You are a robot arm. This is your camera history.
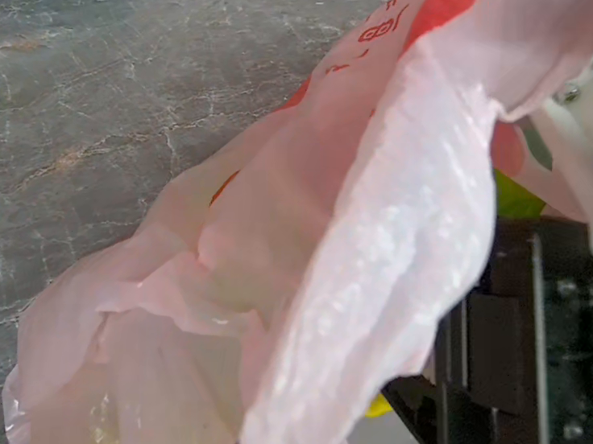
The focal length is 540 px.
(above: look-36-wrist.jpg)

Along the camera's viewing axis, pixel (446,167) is 89 mm out.
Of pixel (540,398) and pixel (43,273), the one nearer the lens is pixel (540,398).
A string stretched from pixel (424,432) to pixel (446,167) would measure 105 mm.
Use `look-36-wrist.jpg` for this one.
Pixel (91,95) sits 342 mm from the camera.
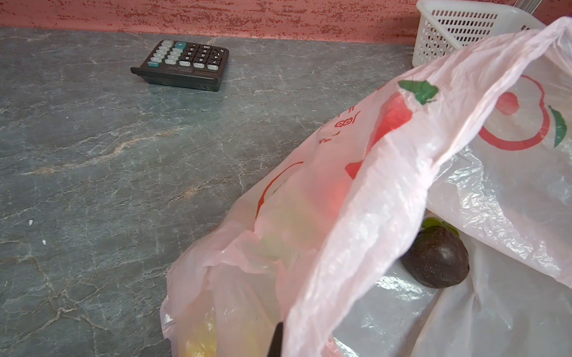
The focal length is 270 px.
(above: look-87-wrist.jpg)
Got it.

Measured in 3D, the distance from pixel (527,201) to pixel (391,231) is 201 mm.
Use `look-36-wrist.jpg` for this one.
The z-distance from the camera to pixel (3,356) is 259 mm.
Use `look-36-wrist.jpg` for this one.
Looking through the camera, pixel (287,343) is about 81 mm away.
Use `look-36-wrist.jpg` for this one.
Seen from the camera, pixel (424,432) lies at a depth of 170 mm.
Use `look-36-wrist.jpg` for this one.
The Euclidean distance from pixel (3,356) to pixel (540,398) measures 232 mm.
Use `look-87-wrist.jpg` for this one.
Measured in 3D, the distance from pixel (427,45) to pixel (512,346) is 460 mm.
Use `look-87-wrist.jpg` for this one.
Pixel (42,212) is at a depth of 287 mm.
